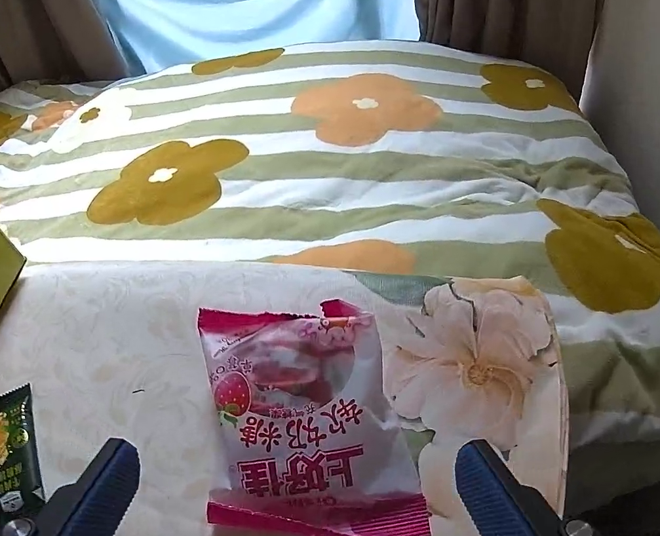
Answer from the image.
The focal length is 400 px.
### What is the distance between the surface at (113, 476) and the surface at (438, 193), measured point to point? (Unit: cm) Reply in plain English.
Going straight from the surface at (113, 476) to the surface at (438, 193) covers 57 cm.

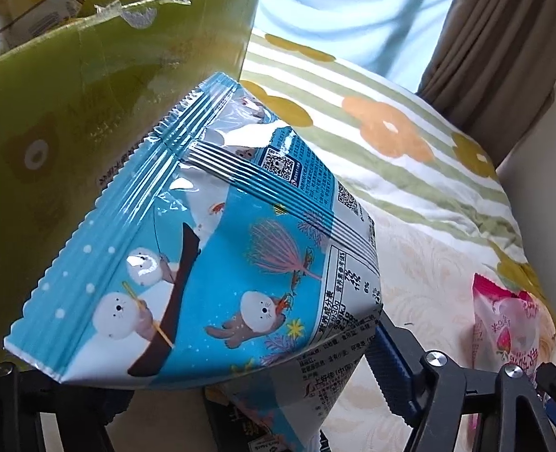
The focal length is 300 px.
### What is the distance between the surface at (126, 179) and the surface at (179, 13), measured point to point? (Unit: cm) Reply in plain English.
Going straight from the surface at (126, 179) to the surface at (179, 13) covers 6 cm.

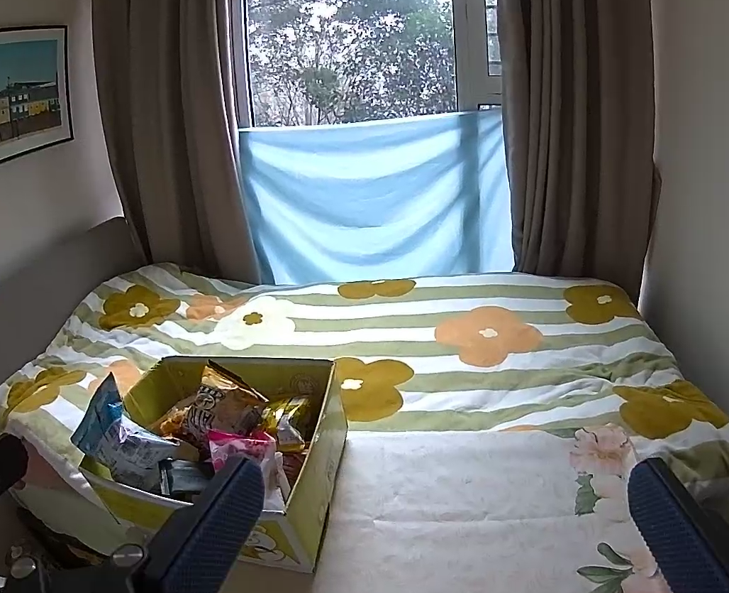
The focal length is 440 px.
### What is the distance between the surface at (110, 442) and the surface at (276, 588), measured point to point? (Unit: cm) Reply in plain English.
Going straight from the surface at (110, 442) to the surface at (276, 588) covers 25 cm.

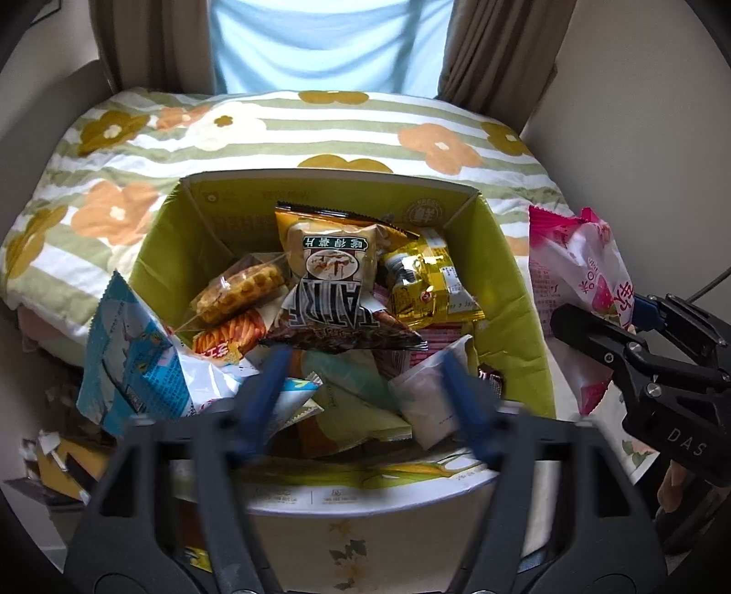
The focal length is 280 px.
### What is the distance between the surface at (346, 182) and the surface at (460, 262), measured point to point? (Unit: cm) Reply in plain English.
Going straight from the surface at (346, 182) to the surface at (460, 262) covers 15 cm.

